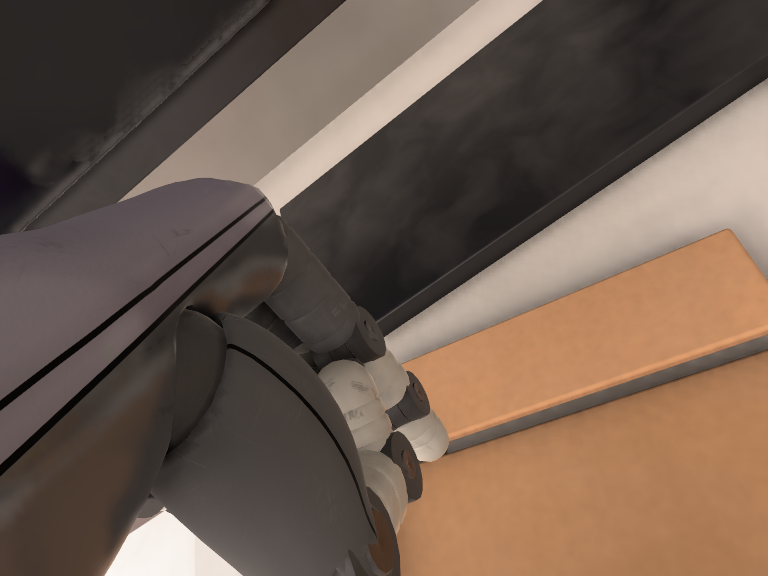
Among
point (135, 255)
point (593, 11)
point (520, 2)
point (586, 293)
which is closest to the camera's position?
point (135, 255)

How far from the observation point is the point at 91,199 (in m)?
0.378

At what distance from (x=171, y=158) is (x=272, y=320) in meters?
1.302

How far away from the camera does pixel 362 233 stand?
38.0 centimetres

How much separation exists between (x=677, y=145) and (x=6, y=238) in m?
0.310

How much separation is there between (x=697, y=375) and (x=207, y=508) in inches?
8.25

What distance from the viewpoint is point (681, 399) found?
0.218 m

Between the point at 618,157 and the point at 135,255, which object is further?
the point at 618,157

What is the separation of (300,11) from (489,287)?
20.6 centimetres

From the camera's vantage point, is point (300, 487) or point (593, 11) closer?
point (300, 487)

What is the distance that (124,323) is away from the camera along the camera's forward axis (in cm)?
6.3

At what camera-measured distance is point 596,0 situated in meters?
0.366

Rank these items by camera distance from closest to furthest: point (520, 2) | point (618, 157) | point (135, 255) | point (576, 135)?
1. point (135, 255)
2. point (618, 157)
3. point (576, 135)
4. point (520, 2)

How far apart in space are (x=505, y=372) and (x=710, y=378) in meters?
0.083

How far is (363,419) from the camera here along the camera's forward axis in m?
0.127

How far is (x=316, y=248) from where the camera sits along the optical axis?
15.86 inches

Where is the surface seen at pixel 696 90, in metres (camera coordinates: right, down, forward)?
(0.163, -0.103, 0.281)

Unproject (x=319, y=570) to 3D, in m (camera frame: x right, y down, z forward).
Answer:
(-0.010, 0.045, 0.085)

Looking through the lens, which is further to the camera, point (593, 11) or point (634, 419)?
point (593, 11)

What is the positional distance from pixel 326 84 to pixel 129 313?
1323mm

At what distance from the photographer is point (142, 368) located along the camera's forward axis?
62 mm

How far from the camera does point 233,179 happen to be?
4.567 ft

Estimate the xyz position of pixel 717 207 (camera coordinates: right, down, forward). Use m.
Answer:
(0.160, -0.039, 0.257)
